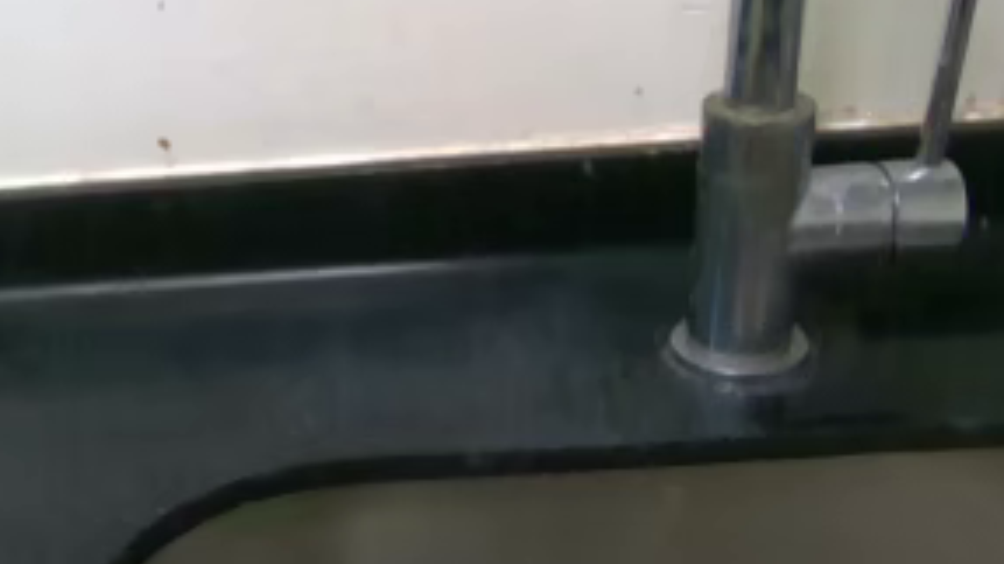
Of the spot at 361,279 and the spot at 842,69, the spot at 361,279 is lower.
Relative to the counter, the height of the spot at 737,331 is 1.8 cm.
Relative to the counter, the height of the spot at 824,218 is 5.9 cm.
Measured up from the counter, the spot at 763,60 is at 11.2 cm.
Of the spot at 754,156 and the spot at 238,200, the spot at 238,200 is lower.
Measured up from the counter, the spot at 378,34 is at 9.9 cm.
